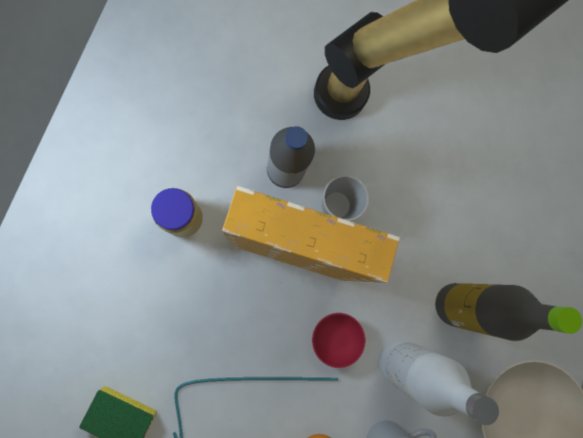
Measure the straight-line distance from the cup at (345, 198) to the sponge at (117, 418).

Around 515 mm

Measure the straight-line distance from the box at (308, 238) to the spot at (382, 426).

Around 417 mm

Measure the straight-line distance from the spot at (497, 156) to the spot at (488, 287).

Around 299 mm

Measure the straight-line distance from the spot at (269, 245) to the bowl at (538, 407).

Around 610 mm

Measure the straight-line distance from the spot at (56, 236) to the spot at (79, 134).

Around 178 mm

